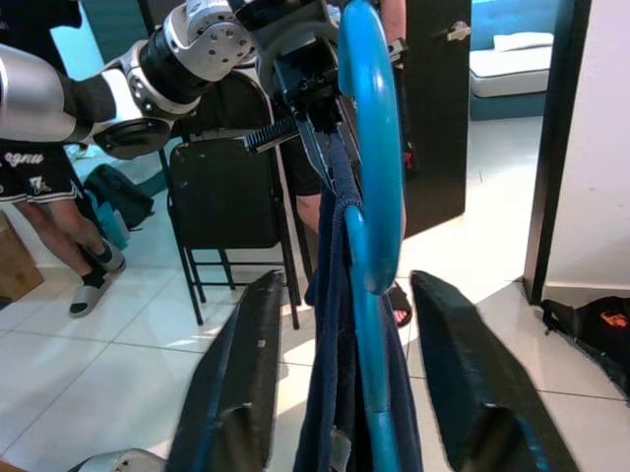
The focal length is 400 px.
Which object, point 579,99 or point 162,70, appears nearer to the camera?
point 162,70

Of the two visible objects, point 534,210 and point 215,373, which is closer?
point 215,373

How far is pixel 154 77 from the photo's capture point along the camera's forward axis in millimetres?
322

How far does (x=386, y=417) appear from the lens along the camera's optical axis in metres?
0.130

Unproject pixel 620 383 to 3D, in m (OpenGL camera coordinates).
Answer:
(0.708, -0.360, -0.911)

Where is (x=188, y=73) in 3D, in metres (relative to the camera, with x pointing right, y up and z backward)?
(-0.100, 0.122, -0.310)

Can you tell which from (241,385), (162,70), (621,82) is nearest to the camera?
(241,385)

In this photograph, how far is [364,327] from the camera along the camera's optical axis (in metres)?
0.118

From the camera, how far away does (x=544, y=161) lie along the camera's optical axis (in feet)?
3.342

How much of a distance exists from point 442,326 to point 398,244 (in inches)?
0.84

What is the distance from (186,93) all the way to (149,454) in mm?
359

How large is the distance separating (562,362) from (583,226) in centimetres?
34.6

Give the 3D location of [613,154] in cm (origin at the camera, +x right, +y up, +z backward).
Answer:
(70.3, 17.2, -92.7)

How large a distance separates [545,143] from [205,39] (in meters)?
0.999

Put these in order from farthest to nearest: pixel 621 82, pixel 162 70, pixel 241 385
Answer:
pixel 621 82 → pixel 162 70 → pixel 241 385

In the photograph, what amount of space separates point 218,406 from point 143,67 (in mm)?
326

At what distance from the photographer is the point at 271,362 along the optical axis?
7.9 cm

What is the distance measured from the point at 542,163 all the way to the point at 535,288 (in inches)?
13.27

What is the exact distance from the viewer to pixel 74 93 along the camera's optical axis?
303mm

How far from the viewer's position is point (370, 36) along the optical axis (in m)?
0.084

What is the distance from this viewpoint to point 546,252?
1.029m

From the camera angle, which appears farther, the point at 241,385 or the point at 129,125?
the point at 129,125

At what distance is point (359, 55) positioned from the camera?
83 mm
